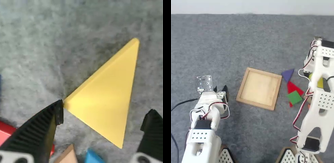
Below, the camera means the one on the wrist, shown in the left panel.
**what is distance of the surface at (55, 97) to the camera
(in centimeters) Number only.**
12.1

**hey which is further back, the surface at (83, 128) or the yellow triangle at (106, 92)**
surface at (83, 128)

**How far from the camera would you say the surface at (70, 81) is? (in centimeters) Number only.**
11.4

